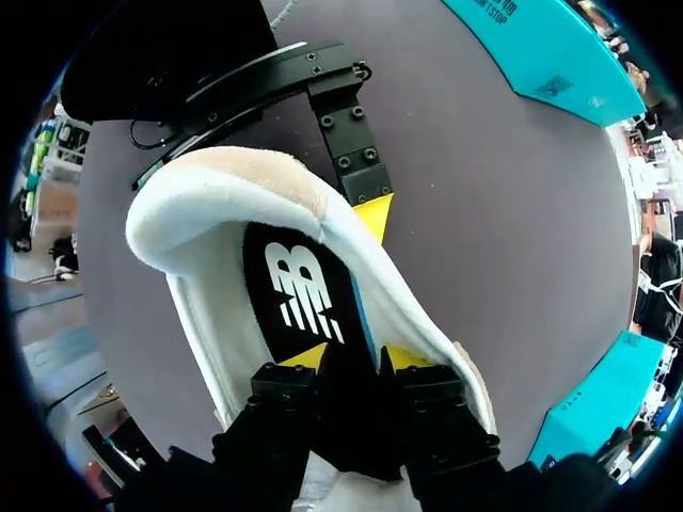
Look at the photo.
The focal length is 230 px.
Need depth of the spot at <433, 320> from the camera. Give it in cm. 15.7 cm.
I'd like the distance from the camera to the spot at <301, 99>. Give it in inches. 5.5 in.
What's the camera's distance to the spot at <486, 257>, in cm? 15.6 cm.
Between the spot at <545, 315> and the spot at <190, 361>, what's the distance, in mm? 347 mm.
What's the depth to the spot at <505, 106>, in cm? 14.8 cm.
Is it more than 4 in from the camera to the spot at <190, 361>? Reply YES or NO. YES.
